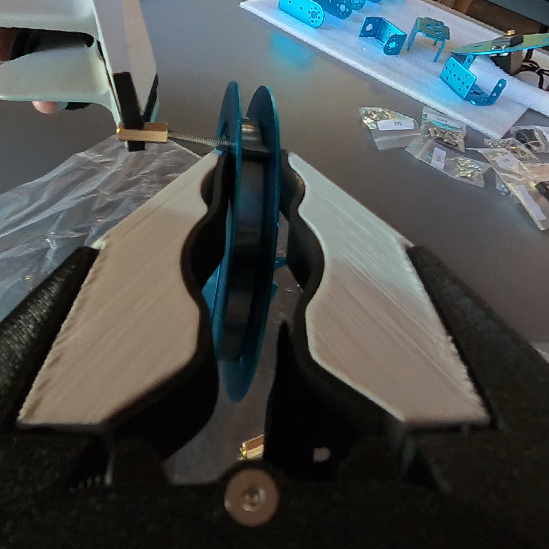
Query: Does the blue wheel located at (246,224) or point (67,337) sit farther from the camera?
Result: the blue wheel located at (246,224)
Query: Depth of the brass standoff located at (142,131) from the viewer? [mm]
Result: 136 mm
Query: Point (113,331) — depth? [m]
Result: 0.078 m
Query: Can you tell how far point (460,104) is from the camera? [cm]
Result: 42.6 cm
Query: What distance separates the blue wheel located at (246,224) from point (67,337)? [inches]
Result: 2.4 in
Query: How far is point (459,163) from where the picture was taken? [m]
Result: 0.365 m
